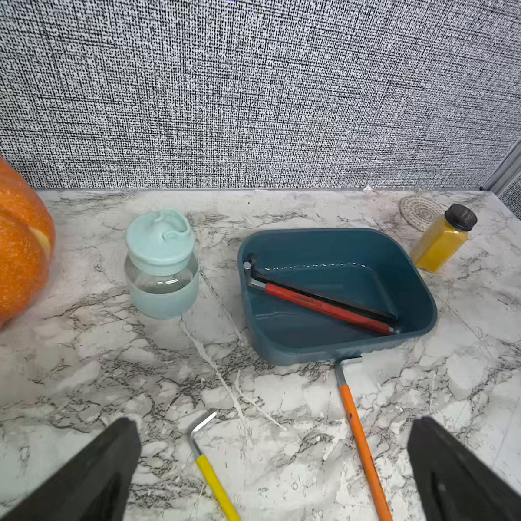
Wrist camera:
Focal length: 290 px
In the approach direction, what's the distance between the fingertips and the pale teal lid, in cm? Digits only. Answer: 20.7
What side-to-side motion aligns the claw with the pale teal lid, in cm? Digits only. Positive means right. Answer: -10.7
